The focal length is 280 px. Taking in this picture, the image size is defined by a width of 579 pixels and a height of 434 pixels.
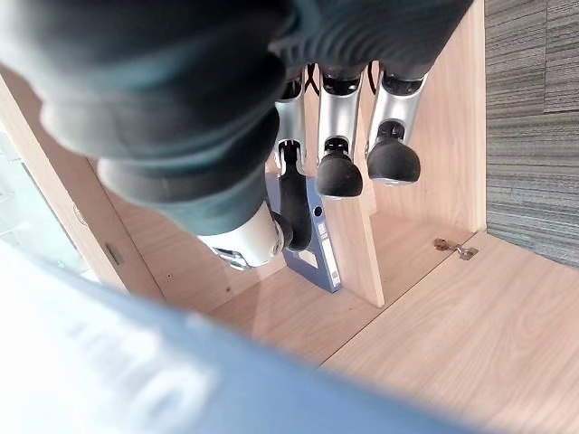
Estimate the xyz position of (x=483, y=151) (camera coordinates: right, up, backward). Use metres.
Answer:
(0.342, 0.134, -0.470)

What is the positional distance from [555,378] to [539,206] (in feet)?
0.926

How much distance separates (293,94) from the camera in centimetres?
12.9

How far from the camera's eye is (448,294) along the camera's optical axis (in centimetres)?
42.7

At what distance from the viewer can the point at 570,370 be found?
0.302m

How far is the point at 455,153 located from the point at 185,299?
0.520 metres

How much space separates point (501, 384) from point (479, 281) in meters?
0.169

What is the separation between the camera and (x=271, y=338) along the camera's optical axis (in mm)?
422

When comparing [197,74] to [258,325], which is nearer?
[197,74]

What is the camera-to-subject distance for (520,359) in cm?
32.5

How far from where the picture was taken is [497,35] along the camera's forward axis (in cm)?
41.0

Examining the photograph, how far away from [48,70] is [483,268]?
21.95 inches

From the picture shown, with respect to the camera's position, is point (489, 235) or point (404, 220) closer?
point (489, 235)

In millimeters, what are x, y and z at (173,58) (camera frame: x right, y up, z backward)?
(-17, 29, -47)

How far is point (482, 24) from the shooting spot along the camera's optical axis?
1.294ft

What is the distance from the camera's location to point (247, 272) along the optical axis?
52.7cm

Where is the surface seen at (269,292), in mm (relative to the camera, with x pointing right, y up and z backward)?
(-13, -109, -513)

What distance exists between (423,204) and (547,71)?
10.57 inches

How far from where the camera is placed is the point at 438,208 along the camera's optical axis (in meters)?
0.562

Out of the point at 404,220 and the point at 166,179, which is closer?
the point at 166,179

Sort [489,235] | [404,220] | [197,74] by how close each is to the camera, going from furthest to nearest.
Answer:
[404,220] → [489,235] → [197,74]

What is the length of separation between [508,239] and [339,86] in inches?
21.79

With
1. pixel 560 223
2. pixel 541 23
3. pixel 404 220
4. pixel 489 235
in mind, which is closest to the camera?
pixel 541 23
